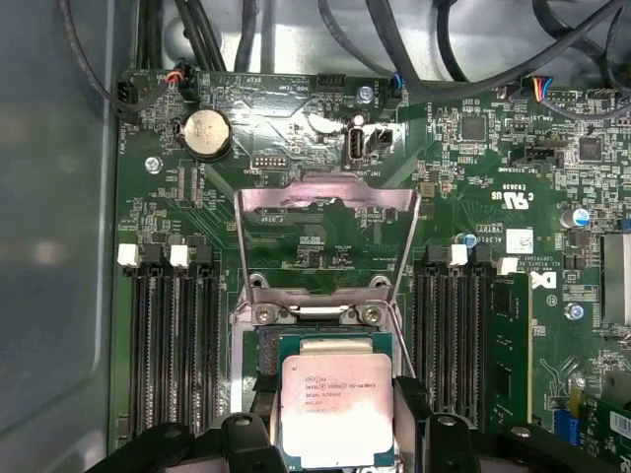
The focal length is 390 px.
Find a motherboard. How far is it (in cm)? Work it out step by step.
Pixel: (487, 216)
Edge pixels: (370, 424), (377, 78)
Size in pixels = sqrt((377 - 370)^2 + (424 - 78)^2) = 346 px
Actual size ≈ 15.1 cm
Distance from the camera = focal length * actual size / size in pixels = 390 * 15.1 / 346 = 17.0 cm
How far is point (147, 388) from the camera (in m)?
0.17
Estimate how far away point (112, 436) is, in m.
0.17
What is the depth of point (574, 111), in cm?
18.8
